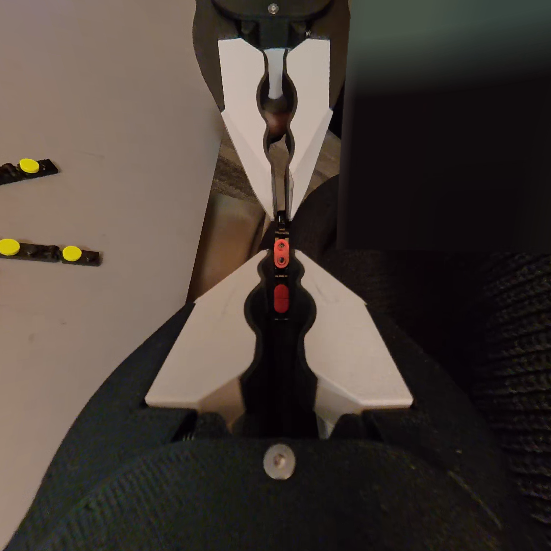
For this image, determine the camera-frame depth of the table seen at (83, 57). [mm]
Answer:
217 mm
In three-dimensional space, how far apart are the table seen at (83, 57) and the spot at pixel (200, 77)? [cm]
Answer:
10.8 cm
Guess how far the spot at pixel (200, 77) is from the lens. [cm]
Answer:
28.9 cm
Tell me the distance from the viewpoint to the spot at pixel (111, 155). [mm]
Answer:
194 mm
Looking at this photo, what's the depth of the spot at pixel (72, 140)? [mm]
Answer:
184 mm
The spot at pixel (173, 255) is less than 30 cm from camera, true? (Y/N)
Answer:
Y
